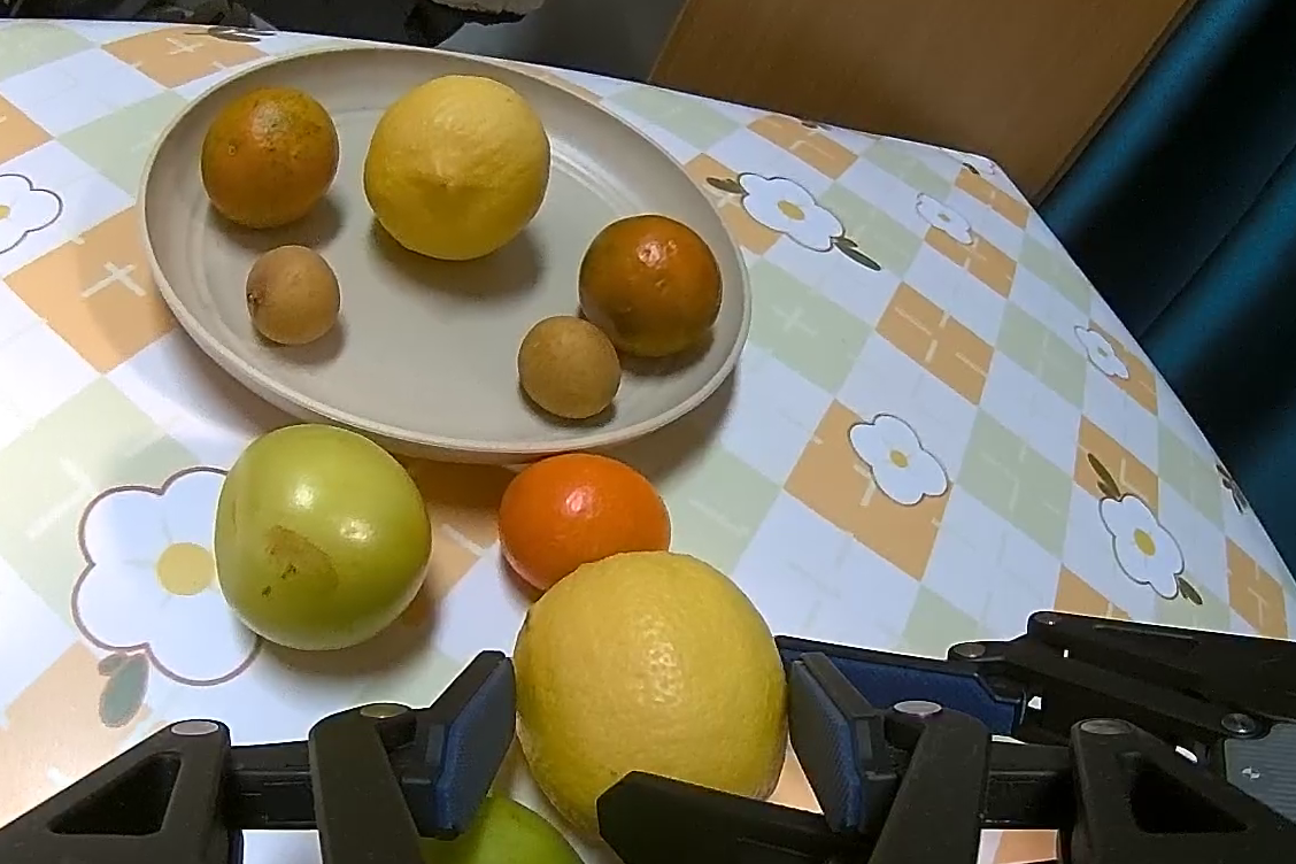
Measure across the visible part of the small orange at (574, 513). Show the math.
True span ≈ 3.8 cm
Edge pixels: (501, 538), (654, 488)
Span in the image = √((654 - 501)² + (538 - 488)²) = 161 px
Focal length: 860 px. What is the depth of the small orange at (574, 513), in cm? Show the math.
Depth = focal length × true span / span in the image = 860 × 3.8 / 161 = 20.3 cm
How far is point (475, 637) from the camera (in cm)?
20.0
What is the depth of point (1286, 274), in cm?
45.6
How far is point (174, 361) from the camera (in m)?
0.208
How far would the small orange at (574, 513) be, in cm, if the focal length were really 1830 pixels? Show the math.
Depth = focal length × true span / span in the image = 1830 × 3.8 / 161 = 43.2 cm
